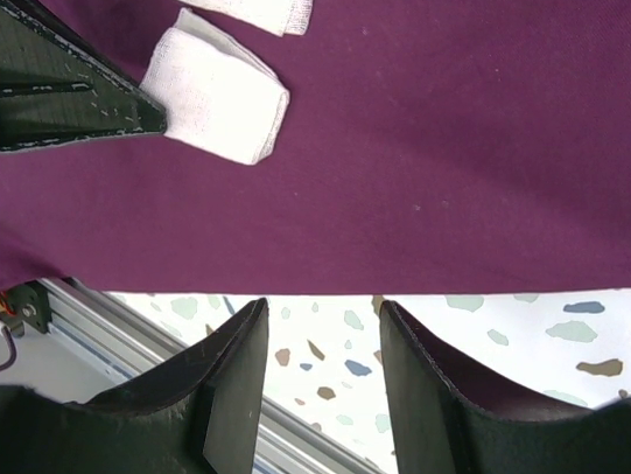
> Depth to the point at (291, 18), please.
Around 20.6cm.
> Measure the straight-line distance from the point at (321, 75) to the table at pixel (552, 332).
approx 16.3cm
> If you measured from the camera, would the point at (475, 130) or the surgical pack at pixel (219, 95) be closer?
It looks like the point at (475, 130) is nearer.
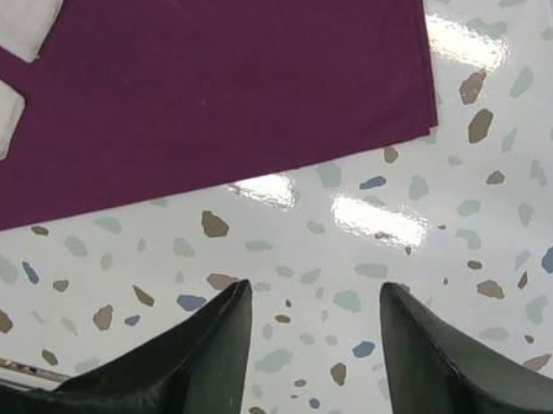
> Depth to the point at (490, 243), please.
Around 29.9cm.
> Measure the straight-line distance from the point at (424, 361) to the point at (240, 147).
approx 21.3cm
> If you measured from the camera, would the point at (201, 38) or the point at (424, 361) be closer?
It looks like the point at (424, 361) is nearer.
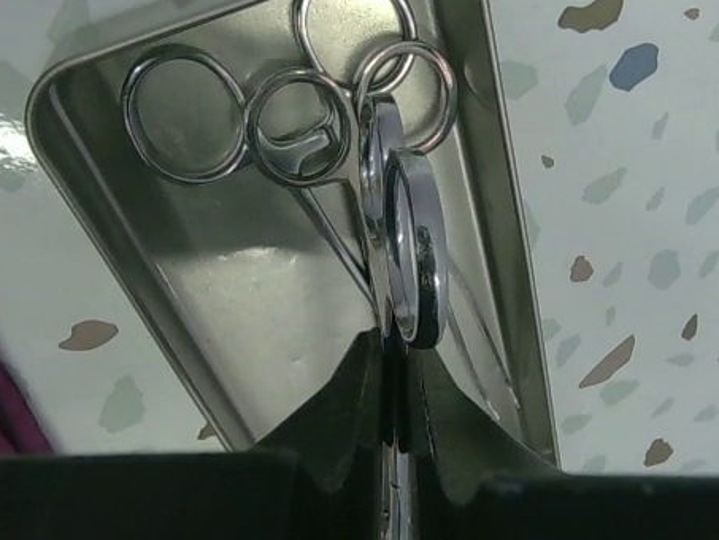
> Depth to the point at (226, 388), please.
Around 18.3cm.
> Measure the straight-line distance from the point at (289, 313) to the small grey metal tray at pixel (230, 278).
approx 2.0cm
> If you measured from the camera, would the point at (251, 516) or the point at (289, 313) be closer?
It looks like the point at (251, 516) is nearer.
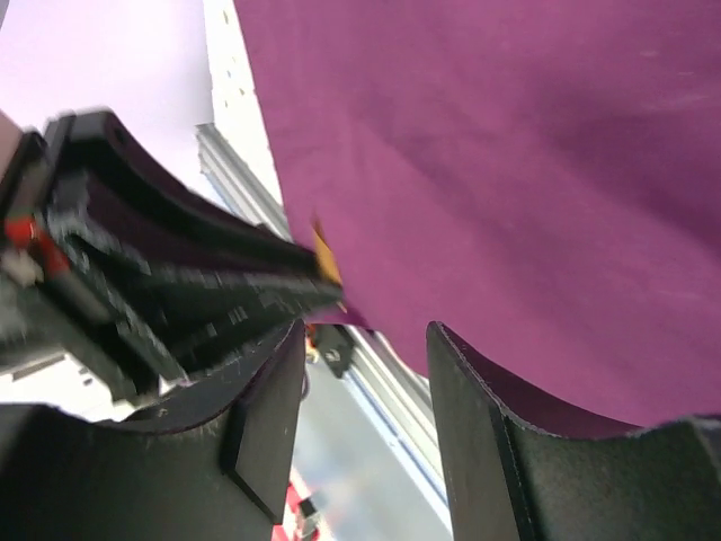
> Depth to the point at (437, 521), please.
Around 41.6cm.
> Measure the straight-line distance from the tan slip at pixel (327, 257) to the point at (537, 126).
approx 11.3cm
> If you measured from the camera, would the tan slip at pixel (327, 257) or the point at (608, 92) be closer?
It looks like the point at (608, 92) is nearer.
